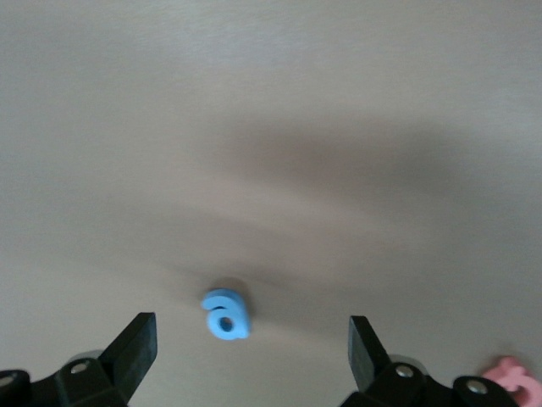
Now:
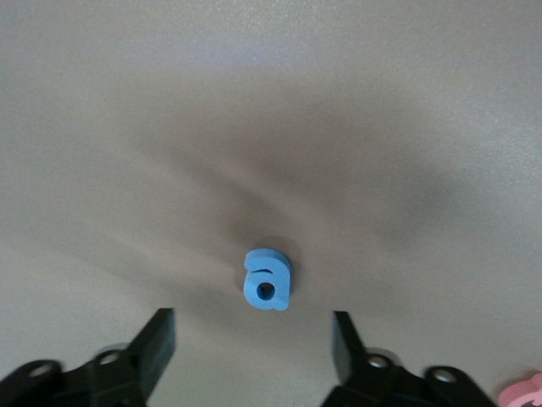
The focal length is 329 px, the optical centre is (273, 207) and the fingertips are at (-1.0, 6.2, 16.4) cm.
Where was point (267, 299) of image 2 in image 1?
[229, 330]
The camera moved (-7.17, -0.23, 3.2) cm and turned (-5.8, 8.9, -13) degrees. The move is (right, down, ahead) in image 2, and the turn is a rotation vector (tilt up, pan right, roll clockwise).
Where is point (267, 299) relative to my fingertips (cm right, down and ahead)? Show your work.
Same point in image 1: (229, 330)
Lens distortion: small
Corrected for the turn = (229, 330) rotated by (5.8, -8.9, 13) degrees = (155, 279)
Shift in x = 155 - 267 = -112 px
Pixels from centre = 155 - 273 = -118 px
Depth = (focal length * move right - pixels from centre * move ahead) / shift = (329 * (-7.17) - (-118) * 3.2) / (-112) = (-2358.93 - (-377.6)) / (-112) = -1981.33 / (-112) = 17.7 cm
Right of the camera = (x - centre x) * depth / focal length = (267 - 273) * 17.7 / 329 = -0.3 cm
Down from the camera = (y - centre y) * depth / focal length = (299 - 207) * 17.7 / 329 = 4.9 cm
From the fingertips = (right, down, depth) - fingertips = (-0.3, 4.9, 17.7) - (-1.0, 6.2, 16.4) = (0.7, -1.3, 1.3) cm
Between the fingers? maybe
